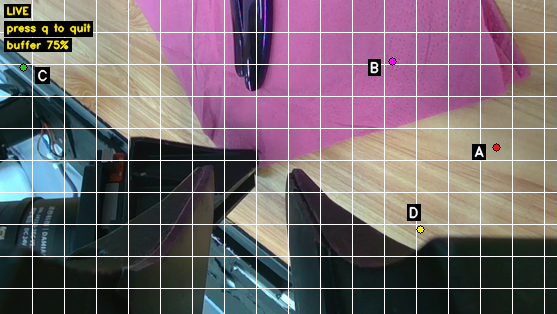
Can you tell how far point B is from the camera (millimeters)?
174 millimeters.
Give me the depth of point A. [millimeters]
About 167 millimeters from the camera.
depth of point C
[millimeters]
I'd say 577 millimeters.
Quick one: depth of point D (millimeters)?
Estimated at 215 millimeters.
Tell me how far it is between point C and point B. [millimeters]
Somewhere around 604 millimeters.
